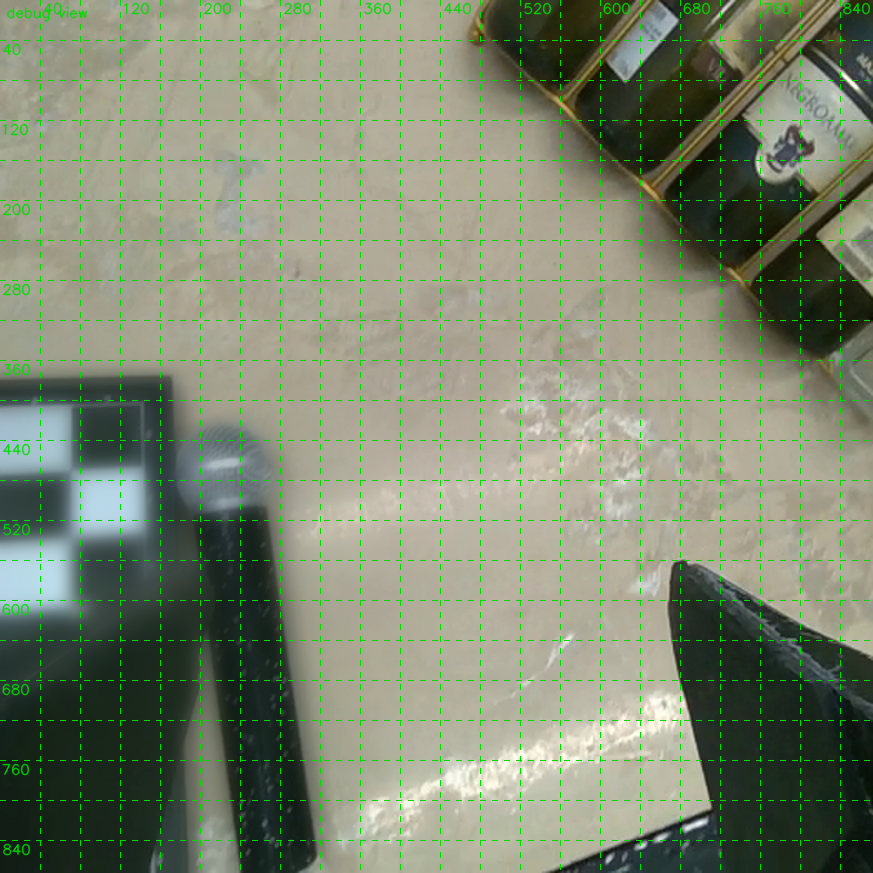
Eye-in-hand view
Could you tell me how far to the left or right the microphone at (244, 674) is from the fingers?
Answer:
Left: 11.2 cm
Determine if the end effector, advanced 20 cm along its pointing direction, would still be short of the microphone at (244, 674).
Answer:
No
